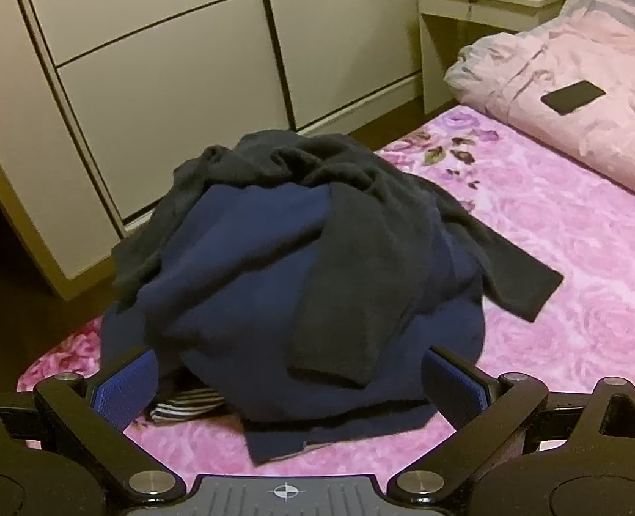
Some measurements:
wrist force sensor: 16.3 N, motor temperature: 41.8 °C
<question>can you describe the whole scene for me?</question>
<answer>a heap of navy and dark grey clothes sits on a bed with a pink rose-patterned sheet, with a bit of striped fabric peeking out underneath. behind it are pale cabinet doors, and a dark flat rectangular object lies on pink bedding at the upper right. the gripper's two open fingers with blue pads show at the bottom.</answer>
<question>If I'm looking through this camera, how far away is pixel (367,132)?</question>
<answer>83.8 inches</answer>
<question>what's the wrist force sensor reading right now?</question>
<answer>16.3 N</answer>
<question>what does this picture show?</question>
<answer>a robot gripper in front of a pile of dark clothes sitting on a pink floral bedsheet.</answer>
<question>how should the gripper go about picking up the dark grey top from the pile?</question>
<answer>pinch a loose fold or the sleeve sticking out and lift slowly so the clothes under it don't get dragged along.</answer>
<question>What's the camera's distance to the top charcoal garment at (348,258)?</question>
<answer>20.9 inches</answer>
